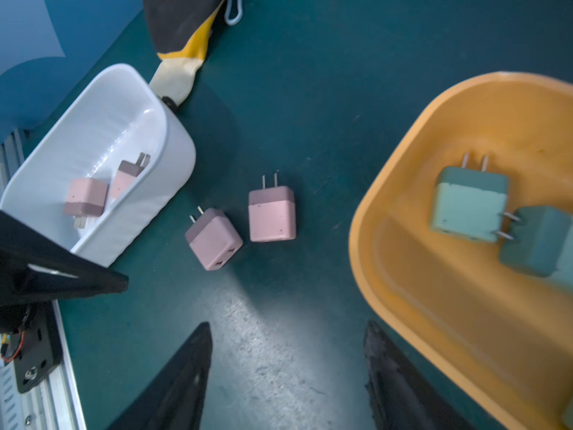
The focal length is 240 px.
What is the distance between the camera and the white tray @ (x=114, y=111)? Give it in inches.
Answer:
11.7 in
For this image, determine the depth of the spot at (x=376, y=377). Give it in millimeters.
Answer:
87 mm
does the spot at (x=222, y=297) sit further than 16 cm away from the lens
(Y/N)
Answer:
Y
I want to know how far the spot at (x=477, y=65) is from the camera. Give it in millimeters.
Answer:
213 mm
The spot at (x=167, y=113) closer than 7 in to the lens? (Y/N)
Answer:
N
